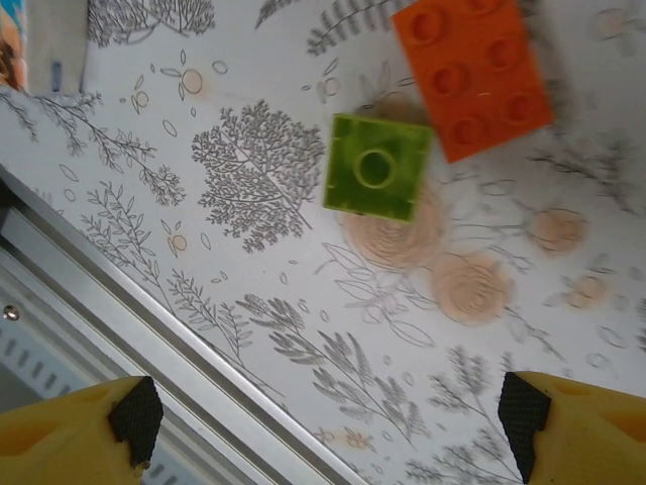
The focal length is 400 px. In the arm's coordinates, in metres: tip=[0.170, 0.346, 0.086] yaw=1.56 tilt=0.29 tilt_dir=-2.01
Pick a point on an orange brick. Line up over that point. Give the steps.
Orange brick: pixel (473, 71)
Going straight down, the gripper lands at: (376, 270)
Gap right in the picture ~ 0.030 m
Gap up in the picture ~ 0.073 m
Picture right, in the arm's axes = (cos(yaw), sin(yaw)) = (cos(1.56), sin(1.56)) = (0.011, 1.000)
Picture up, in the arm's axes = (-sin(yaw), cos(yaw)) = (-1.000, 0.011)
Move = gap right * picture right + gap up * picture up = 0.030 * (0.011, 1.000) + 0.073 * (-1.000, 0.011) = (-0.073, 0.031) m
Target = tip + move = (0.170, 0.346) + (-0.073, 0.031) = (0.097, 0.377) m
Length of the move = sqrt((-0.073)**2 + 0.031**2) = 0.079 m
Already lined up (within 0.02 m)? 0.079 >= 0.02, so no
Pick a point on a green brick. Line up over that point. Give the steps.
Green brick: pixel (375, 167)
Going straight down, the gripper lands at: (376, 270)
Gap right in the picture ~ 0.002 m
Gap up in the picture ~ 0.045 m
Picture right, in the arm's axes = (cos(yaw), sin(yaw)) = (cos(1.56), sin(1.56)) = (0.011, 1.000)
Picture up, in the arm's axes = (-sin(yaw), cos(yaw)) = (-1.000, 0.011)
Move = gap right * picture right + gap up * picture up = 0.002 * (0.011, 1.000) + 0.045 * (-1.000, 0.011) = (-0.045, 0.002) m
Target = tip + move = (0.170, 0.346) + (-0.045, 0.002) = (0.125, 0.348) m
Length of the move = sqrt((-0.045)**2 + 0.002**2) = 0.045 m
Already lined up (within 0.02 m)? 0.045 >= 0.02, so no
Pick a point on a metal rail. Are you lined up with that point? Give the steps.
Metal rail: pixel (152, 345)
Going straight down, the gripper lands at: (376, 270)
Gap right in the picture ~ -0.120 m
Gap up in the picture ~ -0.055 m
Picture right, in the arm's axes = (cos(yaw), sin(yaw)) = (cos(1.56), sin(1.56)) = (0.011, 1.000)
Picture up, in the arm's axes = (-sin(yaw), cos(yaw)) = (-1.000, 0.011)
Move = gap right * picture right + gap up * picture up = -0.120 * (0.011, 1.000) + (-0.055) * (-1.000, 0.011) = (0.054, -0.121) m
Target = tip + move = (0.170, 0.346) + (0.054, -0.121) = (0.224, 0.225) m
Length of the move = sqrt(0.054**2 + (-0.121)**2) = 0.133 m
Lined up (within 0.02 m)? 0.133 >= 0.02, so no
